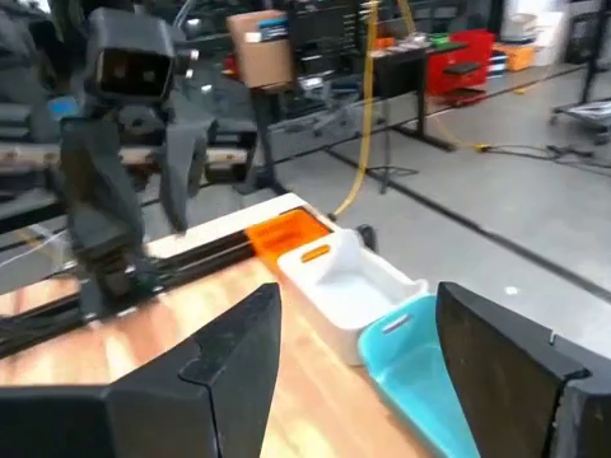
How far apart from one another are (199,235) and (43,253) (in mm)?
2143

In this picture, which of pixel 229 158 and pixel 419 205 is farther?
pixel 419 205

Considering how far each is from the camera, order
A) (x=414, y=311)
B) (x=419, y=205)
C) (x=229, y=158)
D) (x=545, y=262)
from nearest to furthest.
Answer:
(x=229, y=158) → (x=414, y=311) → (x=545, y=262) → (x=419, y=205)

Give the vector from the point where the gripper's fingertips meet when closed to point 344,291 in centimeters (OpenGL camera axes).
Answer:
(4.8, -8.3, -55.6)

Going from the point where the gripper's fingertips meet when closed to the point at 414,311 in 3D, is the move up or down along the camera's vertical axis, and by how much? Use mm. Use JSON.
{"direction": "down", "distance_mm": 86}

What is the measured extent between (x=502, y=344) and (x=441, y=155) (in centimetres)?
328.2

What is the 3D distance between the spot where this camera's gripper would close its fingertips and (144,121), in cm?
24.8

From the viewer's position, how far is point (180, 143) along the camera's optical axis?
293 millimetres

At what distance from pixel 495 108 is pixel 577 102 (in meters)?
0.747

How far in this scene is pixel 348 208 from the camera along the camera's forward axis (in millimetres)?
2614

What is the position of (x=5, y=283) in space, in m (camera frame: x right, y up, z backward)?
(-1.627, -0.294, -2.301)

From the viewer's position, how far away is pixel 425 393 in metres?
0.488

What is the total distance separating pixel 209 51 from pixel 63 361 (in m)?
3.188

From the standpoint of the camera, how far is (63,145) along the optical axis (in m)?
0.261

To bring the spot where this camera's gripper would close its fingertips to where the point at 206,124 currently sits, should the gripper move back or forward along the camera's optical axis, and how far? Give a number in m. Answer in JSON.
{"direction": "forward", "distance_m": 0.209}

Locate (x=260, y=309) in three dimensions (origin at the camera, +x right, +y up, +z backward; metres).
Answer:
(-0.009, -0.017, -0.085)

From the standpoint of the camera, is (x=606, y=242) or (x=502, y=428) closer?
(x=502, y=428)

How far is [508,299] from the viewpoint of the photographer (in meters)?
1.774

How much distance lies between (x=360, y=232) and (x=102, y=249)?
0.416 m

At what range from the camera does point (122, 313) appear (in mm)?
685

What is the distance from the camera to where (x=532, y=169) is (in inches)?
109.38

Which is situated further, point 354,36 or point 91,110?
point 354,36

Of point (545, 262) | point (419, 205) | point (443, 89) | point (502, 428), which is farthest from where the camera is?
point (443, 89)

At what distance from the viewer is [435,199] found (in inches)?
102.08

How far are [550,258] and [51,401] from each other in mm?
2295

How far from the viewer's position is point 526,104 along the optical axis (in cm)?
391.9

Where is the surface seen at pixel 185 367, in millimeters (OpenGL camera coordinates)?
(-18, -21, -62)
